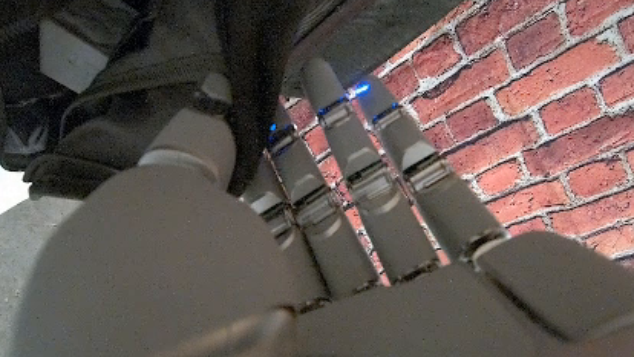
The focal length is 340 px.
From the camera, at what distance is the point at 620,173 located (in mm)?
635

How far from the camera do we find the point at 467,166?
2.434 feet

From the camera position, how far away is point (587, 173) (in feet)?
2.156

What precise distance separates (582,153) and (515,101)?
0.154 metres

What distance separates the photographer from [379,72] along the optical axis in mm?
739

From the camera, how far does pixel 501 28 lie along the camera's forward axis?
2.062 feet

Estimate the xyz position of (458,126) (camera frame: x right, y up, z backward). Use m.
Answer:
(0.296, 0.097, -0.721)

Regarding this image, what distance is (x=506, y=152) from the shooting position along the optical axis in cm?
70.1

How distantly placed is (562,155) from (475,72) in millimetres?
224

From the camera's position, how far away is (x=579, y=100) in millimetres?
622

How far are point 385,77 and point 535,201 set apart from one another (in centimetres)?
39.7

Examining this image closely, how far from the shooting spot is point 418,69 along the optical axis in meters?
0.710

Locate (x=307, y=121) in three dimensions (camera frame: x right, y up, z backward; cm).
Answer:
(-2.4, 12.0, -81.7)

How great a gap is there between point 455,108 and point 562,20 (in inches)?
8.13

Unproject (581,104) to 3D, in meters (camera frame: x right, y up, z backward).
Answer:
(0.475, 0.119, -0.624)

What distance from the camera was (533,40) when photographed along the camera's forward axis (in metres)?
0.617
